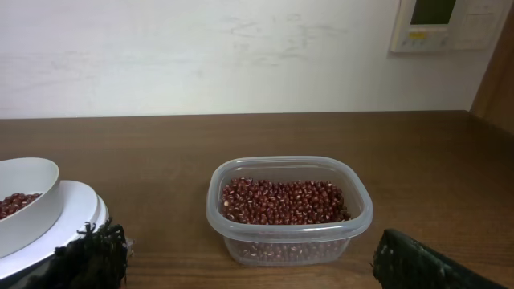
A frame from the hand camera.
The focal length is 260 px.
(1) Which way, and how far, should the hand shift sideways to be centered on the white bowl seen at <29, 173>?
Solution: Estimate: 265 mm to the left.
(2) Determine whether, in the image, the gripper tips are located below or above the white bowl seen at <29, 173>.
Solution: In the image, the gripper tips are below the white bowl seen at <29, 173>.
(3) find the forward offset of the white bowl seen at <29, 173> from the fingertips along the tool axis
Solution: 186 mm or so.
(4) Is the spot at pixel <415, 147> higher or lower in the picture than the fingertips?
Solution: The spot at pixel <415, 147> is higher in the picture.
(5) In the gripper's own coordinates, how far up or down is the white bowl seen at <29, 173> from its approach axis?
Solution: Move the gripper 86 mm down.
